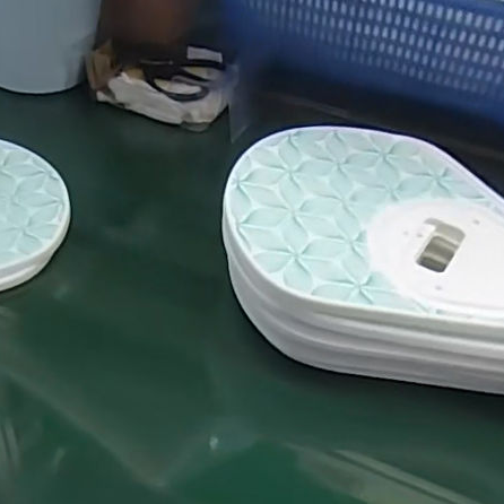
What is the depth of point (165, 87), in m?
0.574
